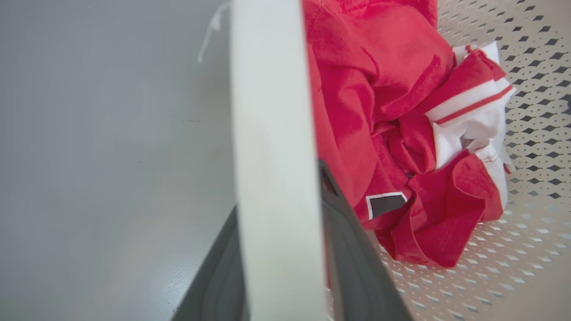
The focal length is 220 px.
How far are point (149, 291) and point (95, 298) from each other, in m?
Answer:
about 0.042 m
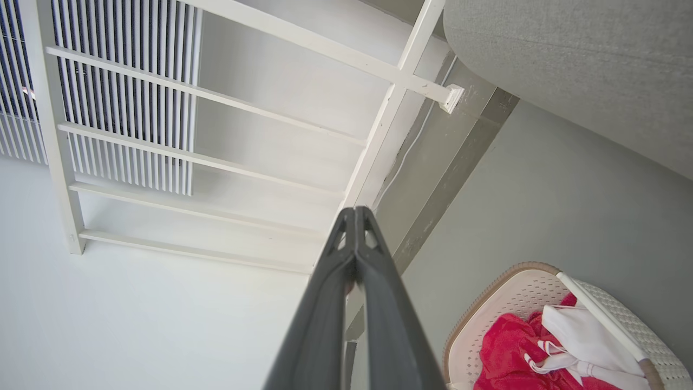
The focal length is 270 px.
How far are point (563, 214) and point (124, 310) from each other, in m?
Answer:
about 1.283 m
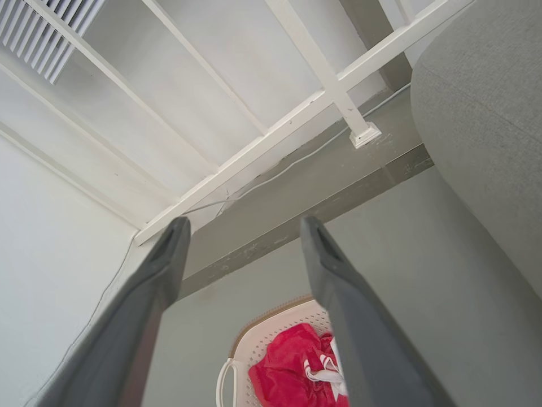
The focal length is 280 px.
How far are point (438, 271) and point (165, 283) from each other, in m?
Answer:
about 0.573 m
